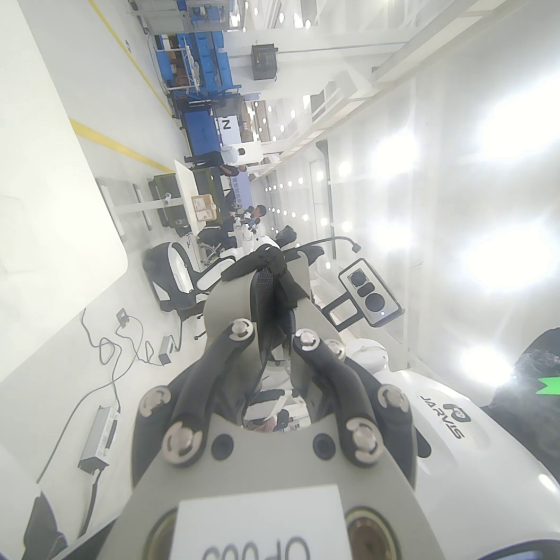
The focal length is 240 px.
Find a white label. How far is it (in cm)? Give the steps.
Location: (255, 522)
Endpoints: (175, 522), (344, 522)
Size in the image = 344 - 175 = 169 px
Physical size ~ 3.7 cm
Distance = focal length * physical size / size in the image = 240 * 3.7 / 169 = 5.3 cm
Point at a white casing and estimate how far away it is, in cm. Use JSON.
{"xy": [483, 477], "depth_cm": 29.3}
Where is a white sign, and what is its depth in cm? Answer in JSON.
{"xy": [226, 125], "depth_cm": 595.5}
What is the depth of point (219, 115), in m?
5.79
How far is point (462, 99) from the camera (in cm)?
345.0
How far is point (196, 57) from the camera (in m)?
4.96
